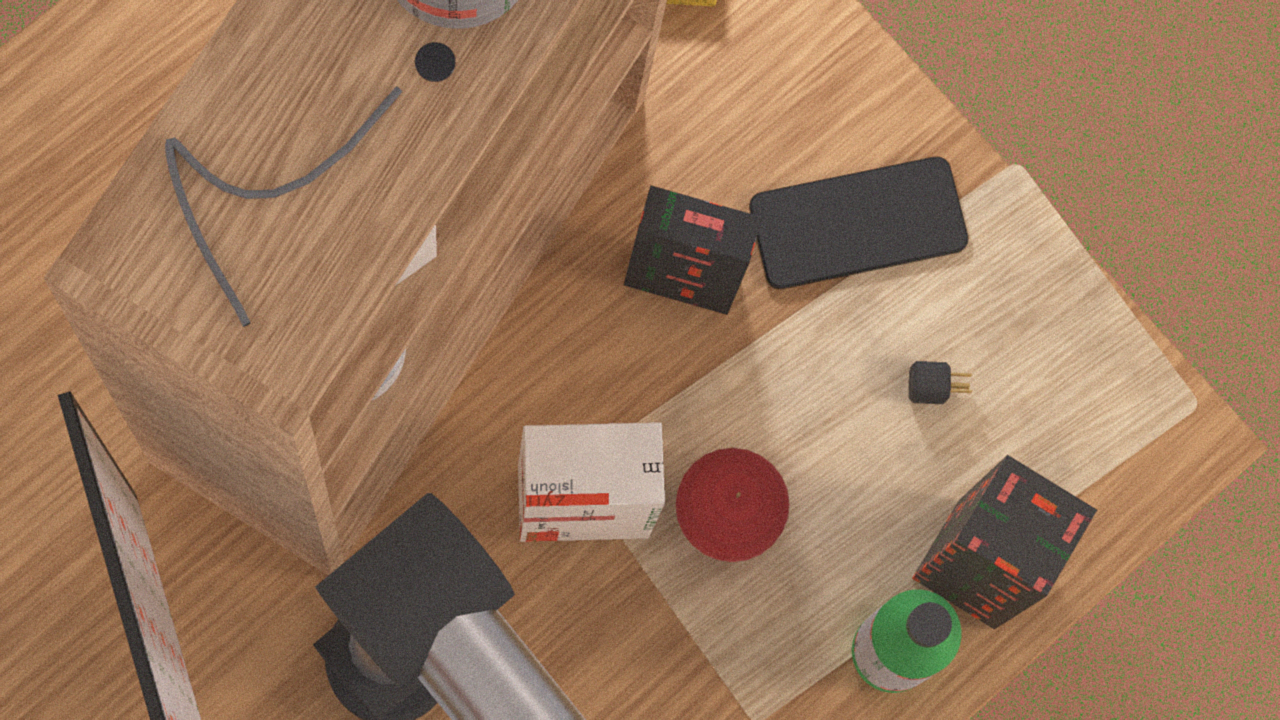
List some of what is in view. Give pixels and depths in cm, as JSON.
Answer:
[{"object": "bottle", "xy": [906, 641], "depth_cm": 204.4}, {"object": "box", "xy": [590, 481], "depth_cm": 203.6}]

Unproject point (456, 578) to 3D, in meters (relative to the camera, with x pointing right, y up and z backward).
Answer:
(-0.095, -0.113, -1.514)

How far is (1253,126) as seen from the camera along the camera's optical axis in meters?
3.01

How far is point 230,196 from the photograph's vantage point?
5.343 ft

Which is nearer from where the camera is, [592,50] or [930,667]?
[592,50]

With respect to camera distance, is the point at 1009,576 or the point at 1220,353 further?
the point at 1220,353

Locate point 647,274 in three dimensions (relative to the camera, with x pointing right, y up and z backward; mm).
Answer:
(6, 64, -2188)

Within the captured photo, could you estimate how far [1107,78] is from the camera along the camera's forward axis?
9.885 ft

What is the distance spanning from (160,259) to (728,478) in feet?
2.07

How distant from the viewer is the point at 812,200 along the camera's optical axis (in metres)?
2.25

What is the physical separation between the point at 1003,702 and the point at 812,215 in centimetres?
79.7

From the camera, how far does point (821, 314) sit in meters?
2.25

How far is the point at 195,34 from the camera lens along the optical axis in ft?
7.41

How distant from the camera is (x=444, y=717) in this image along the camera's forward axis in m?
2.16

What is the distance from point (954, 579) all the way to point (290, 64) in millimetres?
718

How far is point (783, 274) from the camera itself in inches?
88.22

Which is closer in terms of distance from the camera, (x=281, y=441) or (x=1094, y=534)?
(x=281, y=441)

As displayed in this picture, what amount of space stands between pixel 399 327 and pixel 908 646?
46.3 cm
